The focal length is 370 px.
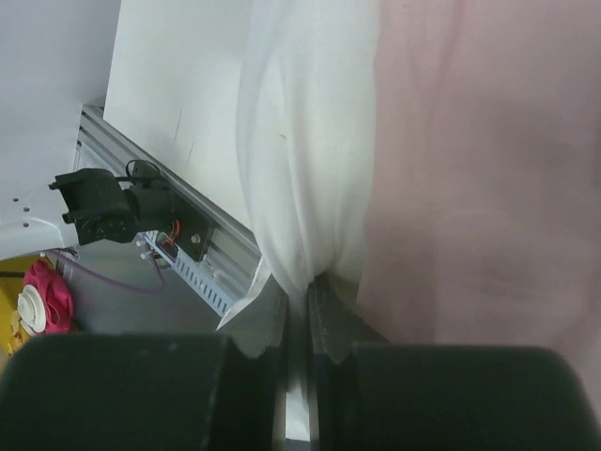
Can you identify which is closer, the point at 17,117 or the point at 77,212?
the point at 77,212

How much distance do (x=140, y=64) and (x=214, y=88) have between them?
18.0cm

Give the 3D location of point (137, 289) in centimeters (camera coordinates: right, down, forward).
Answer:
(-28.8, 10.4, 64.1)

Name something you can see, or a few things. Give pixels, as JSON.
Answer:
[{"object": "pillowcase", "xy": [488, 188]}]

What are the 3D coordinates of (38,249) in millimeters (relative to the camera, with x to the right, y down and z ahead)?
(-300, 22, 415)

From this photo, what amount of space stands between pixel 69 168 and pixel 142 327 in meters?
0.363

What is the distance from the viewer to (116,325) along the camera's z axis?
699 millimetres

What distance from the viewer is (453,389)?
3.1 cm

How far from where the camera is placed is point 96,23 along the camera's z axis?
24.59 inches

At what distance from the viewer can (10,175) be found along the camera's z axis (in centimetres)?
66.4

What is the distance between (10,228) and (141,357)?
460 mm

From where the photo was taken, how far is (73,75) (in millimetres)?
648

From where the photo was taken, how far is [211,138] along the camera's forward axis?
19.21 inches

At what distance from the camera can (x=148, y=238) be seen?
1.968 ft

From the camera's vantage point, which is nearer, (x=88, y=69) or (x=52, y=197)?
(x=52, y=197)

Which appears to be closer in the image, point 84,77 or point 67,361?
point 67,361

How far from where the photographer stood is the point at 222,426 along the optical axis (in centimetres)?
3.7

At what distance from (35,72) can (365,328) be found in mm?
753
